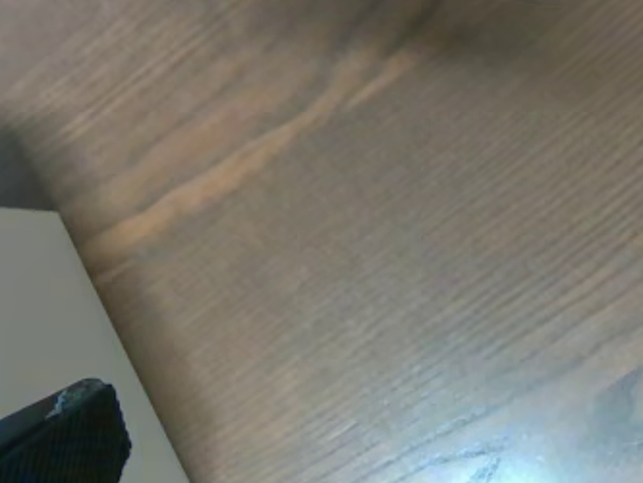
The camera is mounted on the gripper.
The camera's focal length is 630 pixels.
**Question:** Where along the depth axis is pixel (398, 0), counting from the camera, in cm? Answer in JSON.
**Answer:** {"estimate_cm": 31.0}

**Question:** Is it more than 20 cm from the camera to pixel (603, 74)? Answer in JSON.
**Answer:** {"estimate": true}

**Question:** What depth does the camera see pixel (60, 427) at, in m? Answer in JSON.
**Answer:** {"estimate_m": 0.088}

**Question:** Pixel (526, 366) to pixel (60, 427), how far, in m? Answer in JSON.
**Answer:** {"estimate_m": 0.242}

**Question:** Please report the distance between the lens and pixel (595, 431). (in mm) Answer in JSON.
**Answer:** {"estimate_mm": 279}

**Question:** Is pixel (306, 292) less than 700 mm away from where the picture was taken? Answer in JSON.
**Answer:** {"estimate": true}

